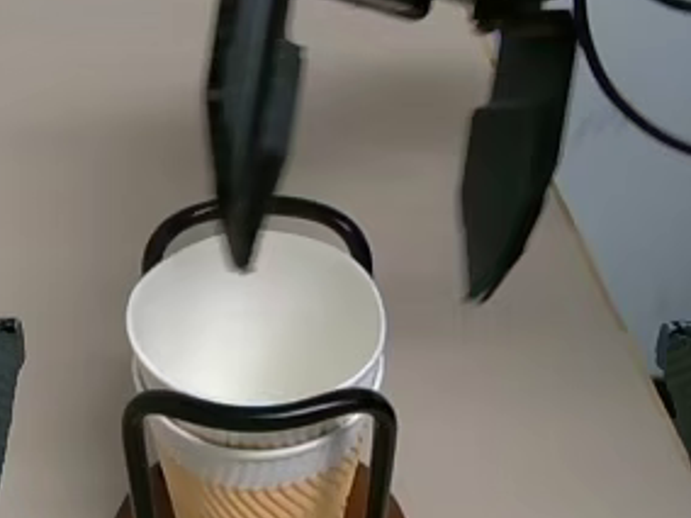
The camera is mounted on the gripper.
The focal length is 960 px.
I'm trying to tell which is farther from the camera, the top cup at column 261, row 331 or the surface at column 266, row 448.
the top cup at column 261, row 331
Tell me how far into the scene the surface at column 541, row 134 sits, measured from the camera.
24.2 centimetres
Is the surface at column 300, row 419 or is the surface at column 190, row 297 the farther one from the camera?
the surface at column 190, row 297
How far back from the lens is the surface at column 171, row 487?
28.0 centimetres
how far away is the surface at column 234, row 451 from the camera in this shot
24.6 centimetres
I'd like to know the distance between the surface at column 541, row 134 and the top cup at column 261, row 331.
10.2 centimetres
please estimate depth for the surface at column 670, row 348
10.5 centimetres
